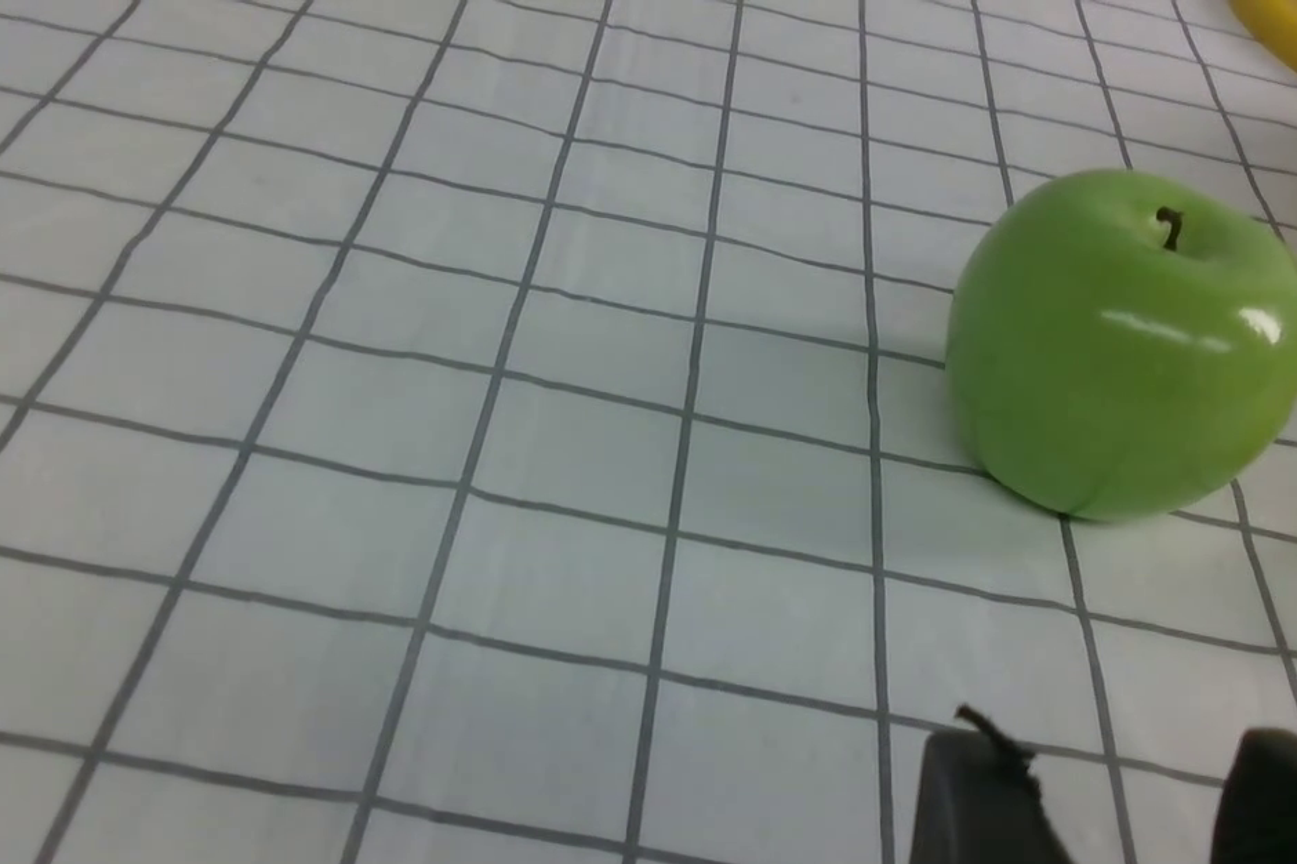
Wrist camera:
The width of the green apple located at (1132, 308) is 76 millimetres.
